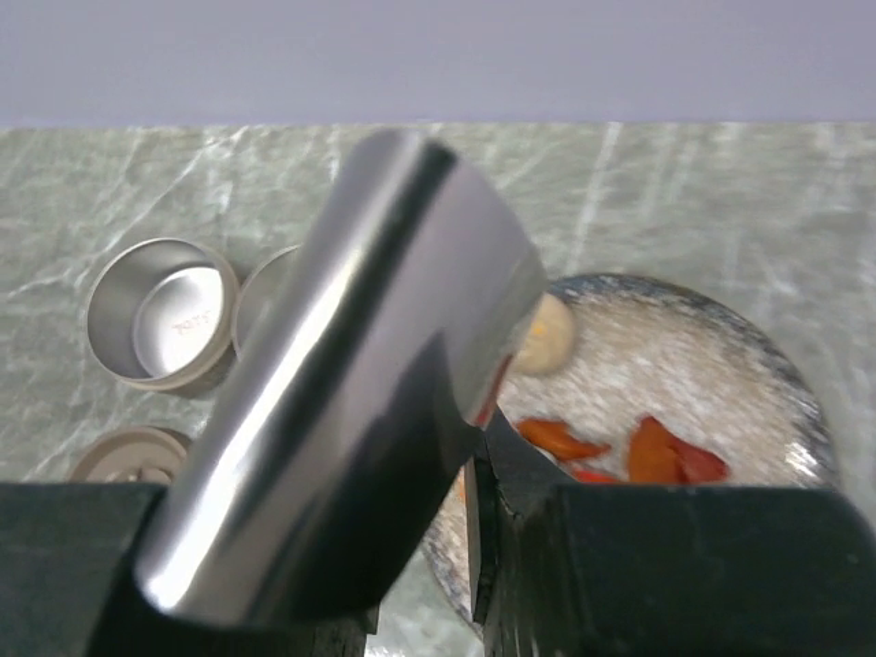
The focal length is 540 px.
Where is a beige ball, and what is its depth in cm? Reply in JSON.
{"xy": [549, 345], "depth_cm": 35.7}
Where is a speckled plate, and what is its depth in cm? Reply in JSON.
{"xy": [664, 352], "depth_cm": 38.1}
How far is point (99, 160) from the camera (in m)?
0.497
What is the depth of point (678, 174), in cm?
42.6
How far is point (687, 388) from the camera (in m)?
0.373
